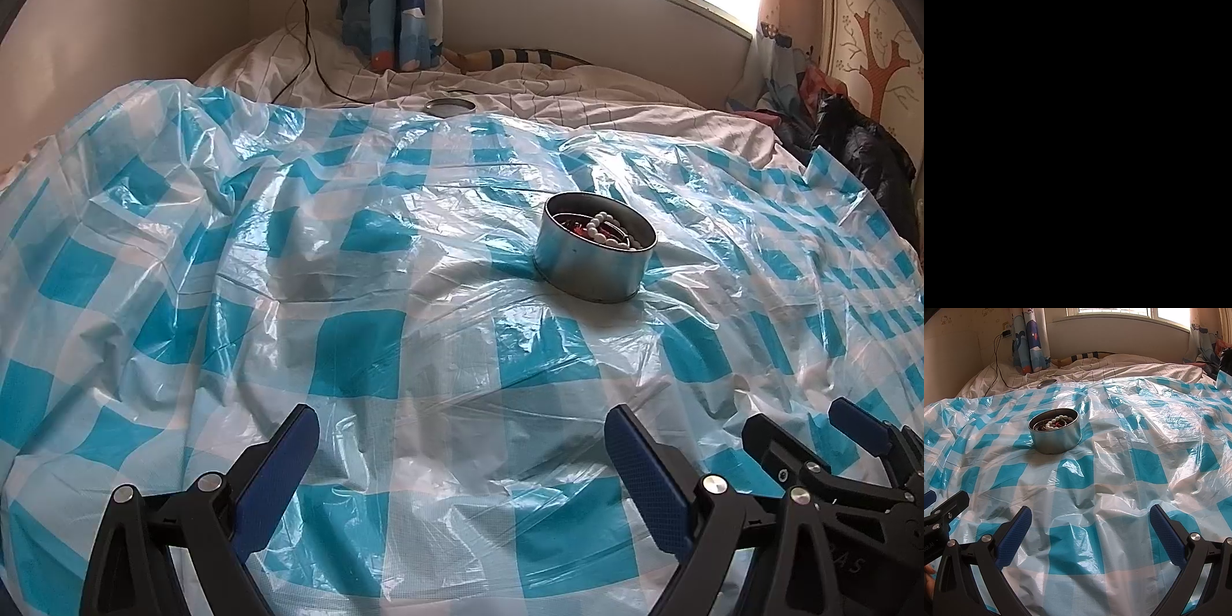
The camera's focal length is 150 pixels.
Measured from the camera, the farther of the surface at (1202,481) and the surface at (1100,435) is the surface at (1100,435).
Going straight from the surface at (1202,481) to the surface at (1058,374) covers eighty-one centimetres.
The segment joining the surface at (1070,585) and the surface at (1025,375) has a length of ninety-three centimetres.
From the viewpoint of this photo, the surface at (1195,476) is sixteen centimetres away.
